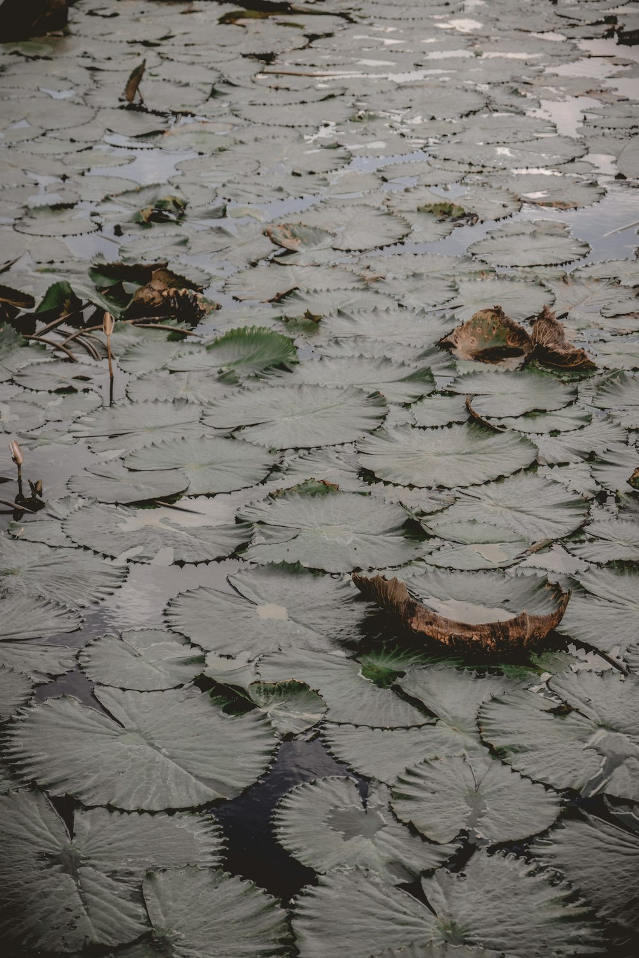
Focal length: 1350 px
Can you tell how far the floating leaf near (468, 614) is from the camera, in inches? Roughly 71.1 inches.
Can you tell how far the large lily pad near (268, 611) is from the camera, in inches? Roughly 71.5 inches.
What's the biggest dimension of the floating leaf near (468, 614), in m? I'd say 0.270 metres.
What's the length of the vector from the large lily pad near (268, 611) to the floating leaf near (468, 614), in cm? My estimate is 26.7 centimetres.
